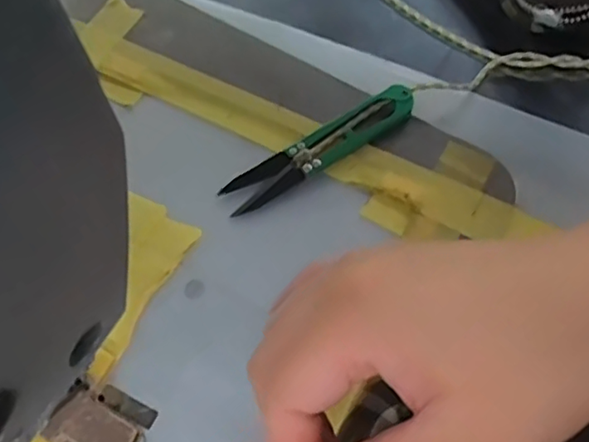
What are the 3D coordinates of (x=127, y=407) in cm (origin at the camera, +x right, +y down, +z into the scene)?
(-6.8, 7.6, 24.6)

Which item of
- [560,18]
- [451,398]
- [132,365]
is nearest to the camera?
[451,398]

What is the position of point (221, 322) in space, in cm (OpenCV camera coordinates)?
(-3.2, 4.5, 26.4)

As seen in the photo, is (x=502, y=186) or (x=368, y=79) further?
(x=368, y=79)

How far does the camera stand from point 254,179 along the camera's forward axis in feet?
0.961

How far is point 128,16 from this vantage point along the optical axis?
34.8 centimetres

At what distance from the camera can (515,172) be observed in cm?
28.9

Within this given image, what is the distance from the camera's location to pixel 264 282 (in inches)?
10.69

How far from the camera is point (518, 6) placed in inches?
12.00

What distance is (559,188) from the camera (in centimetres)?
28.4

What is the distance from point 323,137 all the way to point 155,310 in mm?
115

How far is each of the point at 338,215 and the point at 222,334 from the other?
0.076m

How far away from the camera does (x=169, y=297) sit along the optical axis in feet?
0.882

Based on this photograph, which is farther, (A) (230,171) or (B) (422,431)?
(A) (230,171)

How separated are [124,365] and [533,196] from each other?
0.657 feet

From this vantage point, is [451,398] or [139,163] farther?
[139,163]

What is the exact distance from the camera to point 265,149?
0.302m

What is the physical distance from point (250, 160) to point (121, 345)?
0.107 m

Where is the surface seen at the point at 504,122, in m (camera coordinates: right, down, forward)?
(0.107, -0.050, 0.306)

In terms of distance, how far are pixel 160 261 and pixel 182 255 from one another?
0.010m

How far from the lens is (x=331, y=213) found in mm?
283

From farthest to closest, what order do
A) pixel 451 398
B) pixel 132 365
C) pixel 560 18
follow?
pixel 560 18 → pixel 132 365 → pixel 451 398

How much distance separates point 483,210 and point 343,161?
6.9cm
